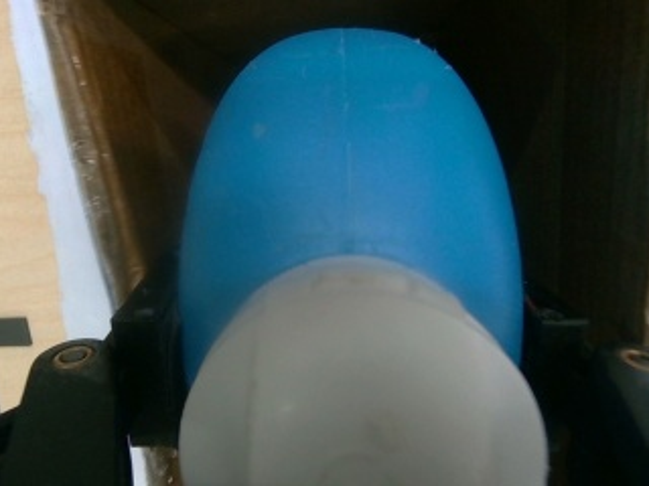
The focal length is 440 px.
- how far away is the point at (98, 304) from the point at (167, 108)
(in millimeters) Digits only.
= 198
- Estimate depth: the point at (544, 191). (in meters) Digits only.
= 0.111
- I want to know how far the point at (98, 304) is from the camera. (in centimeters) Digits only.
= 26.3
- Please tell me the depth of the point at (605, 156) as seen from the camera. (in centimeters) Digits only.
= 8.6
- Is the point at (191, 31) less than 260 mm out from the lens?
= yes
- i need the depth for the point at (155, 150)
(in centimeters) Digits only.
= 10.1
